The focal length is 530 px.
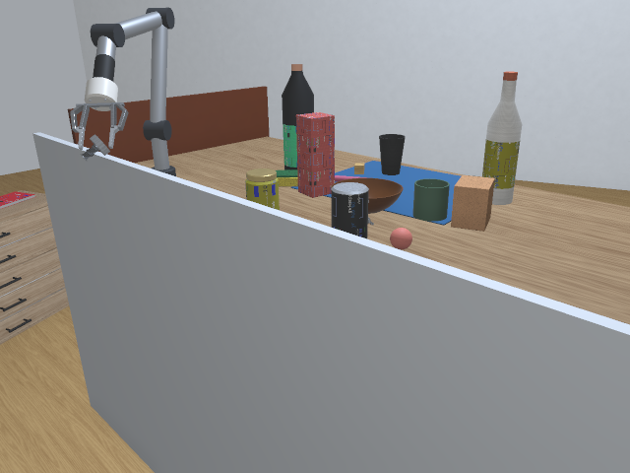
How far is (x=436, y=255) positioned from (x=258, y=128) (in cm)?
123.2

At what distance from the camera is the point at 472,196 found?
1097 millimetres

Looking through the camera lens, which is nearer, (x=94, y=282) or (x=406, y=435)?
(x=406, y=435)

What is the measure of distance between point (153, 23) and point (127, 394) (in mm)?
1042

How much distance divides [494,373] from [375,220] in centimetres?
61.0

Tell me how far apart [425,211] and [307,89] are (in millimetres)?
500

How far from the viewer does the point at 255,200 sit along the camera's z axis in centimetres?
120.8

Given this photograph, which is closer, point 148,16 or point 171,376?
point 171,376

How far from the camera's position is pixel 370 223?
3.782ft

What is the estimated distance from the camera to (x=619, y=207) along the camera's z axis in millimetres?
1248

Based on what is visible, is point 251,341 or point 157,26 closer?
point 251,341

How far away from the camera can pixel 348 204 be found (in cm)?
102.8

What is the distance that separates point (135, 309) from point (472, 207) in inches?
33.29

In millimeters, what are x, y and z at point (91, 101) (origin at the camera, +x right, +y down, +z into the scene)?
(-509, -308, 1208)

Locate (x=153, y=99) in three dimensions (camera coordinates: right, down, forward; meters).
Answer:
(-0.444, -0.376, 1.458)

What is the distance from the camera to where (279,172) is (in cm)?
145.2

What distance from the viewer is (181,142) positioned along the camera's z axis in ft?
6.01

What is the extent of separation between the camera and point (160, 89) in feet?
4.78

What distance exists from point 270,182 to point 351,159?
59.0 centimetres

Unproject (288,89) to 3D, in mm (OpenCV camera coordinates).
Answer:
(-70, -393, 1421)

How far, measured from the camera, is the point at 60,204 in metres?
1.51

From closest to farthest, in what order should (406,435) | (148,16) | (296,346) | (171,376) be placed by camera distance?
(406,435) → (296,346) → (171,376) → (148,16)

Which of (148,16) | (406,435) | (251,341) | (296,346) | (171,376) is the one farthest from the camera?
(148,16)
